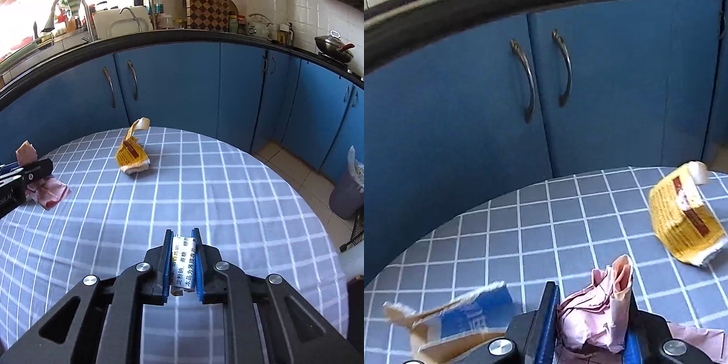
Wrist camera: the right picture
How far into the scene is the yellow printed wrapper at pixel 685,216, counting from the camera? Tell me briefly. 20.0 centimeters from the camera.
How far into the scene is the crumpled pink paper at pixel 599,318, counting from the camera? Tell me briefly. 9.6 centimeters from the camera.
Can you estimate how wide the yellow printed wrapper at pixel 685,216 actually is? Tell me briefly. Around 4.6 centimeters across.
